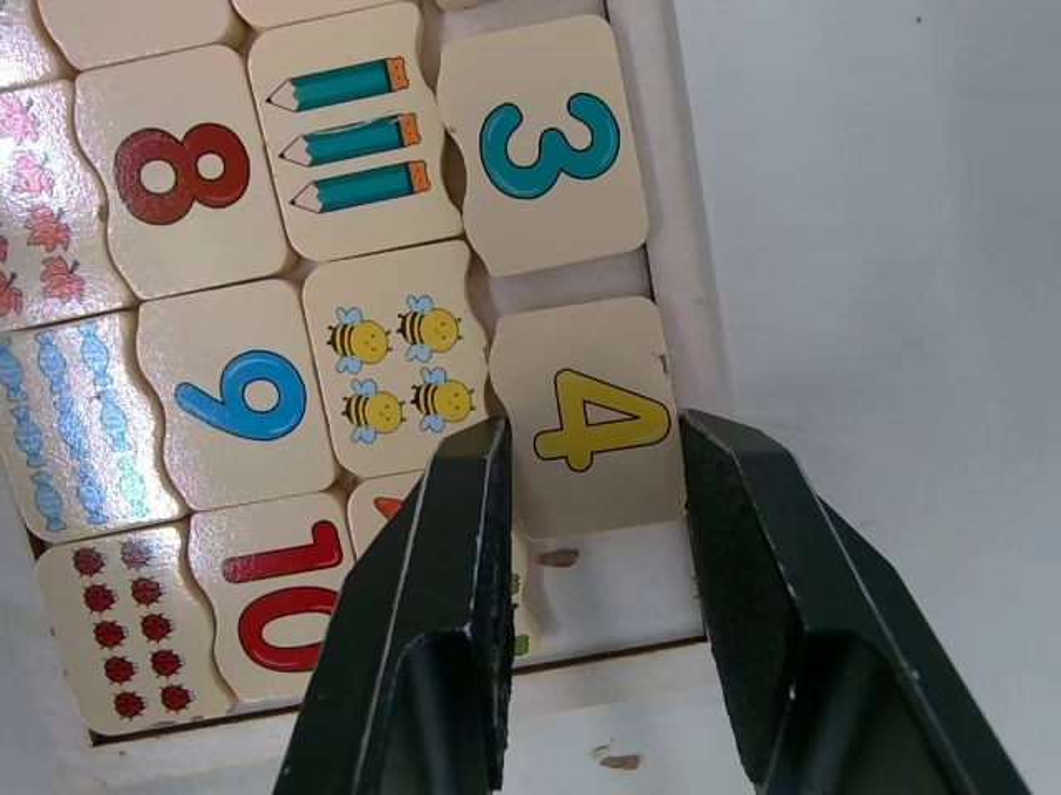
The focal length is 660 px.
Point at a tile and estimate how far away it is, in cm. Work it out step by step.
Location: (168, 125)
Endpoints: (150, 60), (209, 288)
Size in pixels = √((209 − 150)² + (288 − 60)²) = 236 px
True size ≈ 3.5 cm
Depth = focal length × true size / size in pixels = 660 × 3.5 / 236 = 9.8 cm
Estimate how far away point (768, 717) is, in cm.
6.8
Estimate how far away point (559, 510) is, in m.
0.10
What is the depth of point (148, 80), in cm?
9.7
